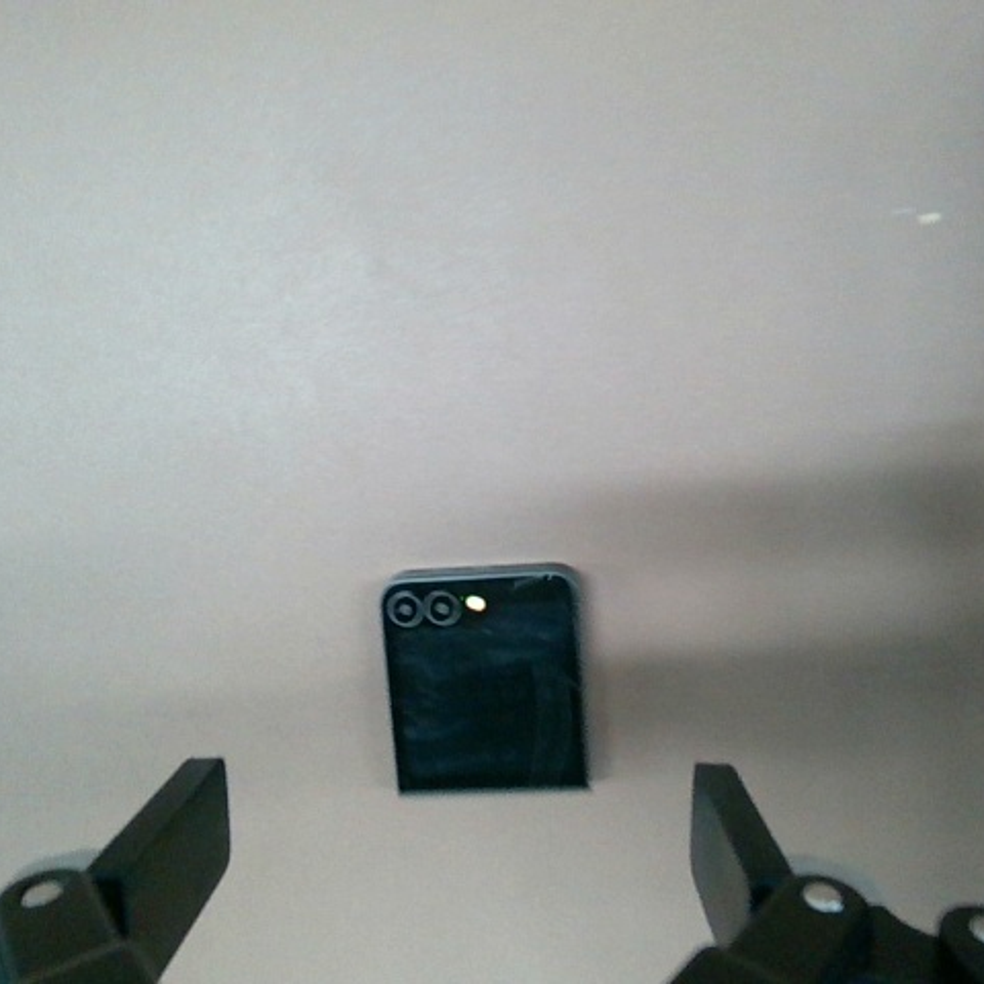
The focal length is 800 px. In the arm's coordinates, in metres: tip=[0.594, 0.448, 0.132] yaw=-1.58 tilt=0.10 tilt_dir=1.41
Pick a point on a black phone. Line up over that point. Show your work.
Black phone: at (484, 689)
Going straight down, the gripper lands at: (520, 626)
Offset right in the picture ~ -0.013 m
Offset up in the picture ~ -0.024 m
Picture right, in the arm's axes = (cos(yaw), sin(yaw)) = (cos(-1.58), sin(-1.58)) = (-0.009, -1.000)
Picture up, in the arm's axes = (-sin(yaw), cos(yaw)) = (1.000, -0.009)
Move = offset right * picture right + offset up * picture up = -0.013 * (-0.009, -1.000) + (-0.024) * (1.000, -0.009) = (-0.024, 0.013) m
Goal = tip + move = (0.594, 0.448) + (-0.024, 0.013) = (0.570, 0.461) m
Length of the move = sqrt((-0.024)**2 + 0.013**2) = 0.027 m
Lined up before the move (within 0.02 m)? 0.027 >= 0.02, so no
